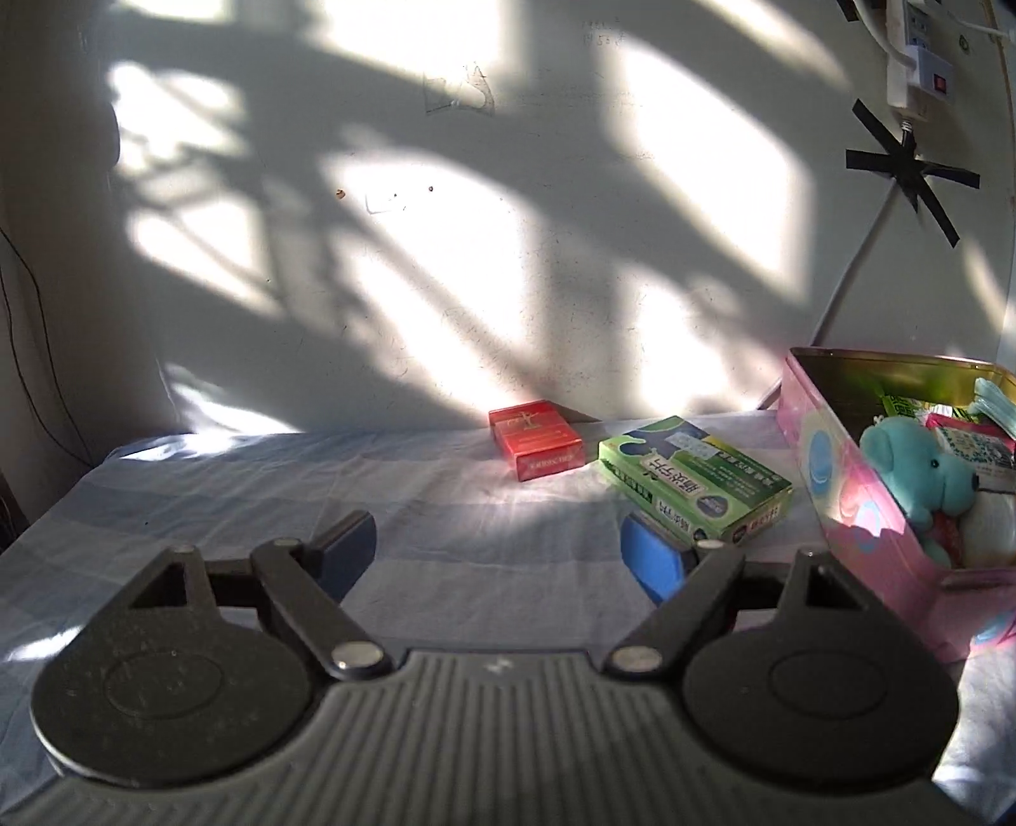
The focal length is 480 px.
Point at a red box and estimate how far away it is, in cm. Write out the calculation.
Location: (534, 437)
Opposite edges: (500, 447), (572, 430)
Apparent span = √((572 - 500)² + (447 - 430)²) = 74 px
Real span ≈ 5.9 cm
Distance from the camera = focal length · real span / apparent span = 480 · 5.9 / 74 = 38.3 cm
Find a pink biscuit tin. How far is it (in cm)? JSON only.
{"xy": [844, 486], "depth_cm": 22.9}
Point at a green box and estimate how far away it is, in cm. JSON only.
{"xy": [686, 477], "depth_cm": 28.9}
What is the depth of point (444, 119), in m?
0.323
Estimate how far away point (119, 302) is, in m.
0.404
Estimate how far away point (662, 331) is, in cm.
39.6
